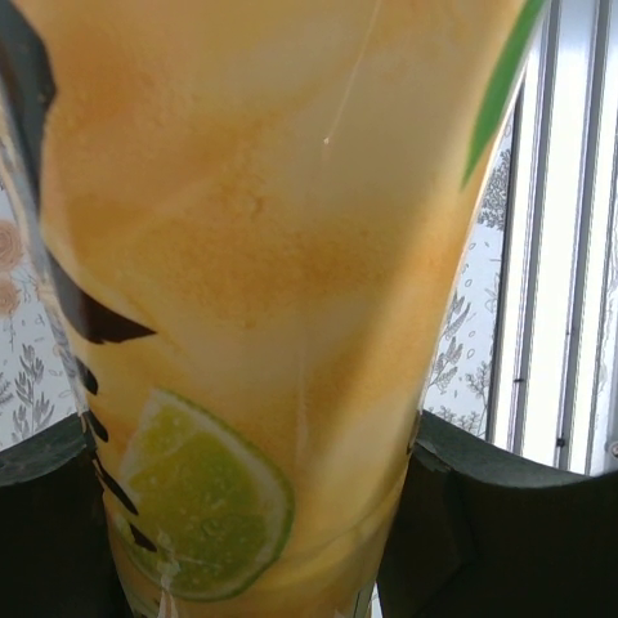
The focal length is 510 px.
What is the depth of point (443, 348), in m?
0.346
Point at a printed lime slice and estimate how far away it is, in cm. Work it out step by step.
Position in the image: (210, 528)
Edges: (122, 468), (283, 549)
Apparent span = √((283 - 122)² + (549 - 468)²) = 180 px
Physical span ≈ 2.9 cm
Depth = focal length × physical span / apparent span = 510 × 2.9 / 180 = 8.2 cm
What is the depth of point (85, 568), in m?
0.083
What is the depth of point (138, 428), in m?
0.074
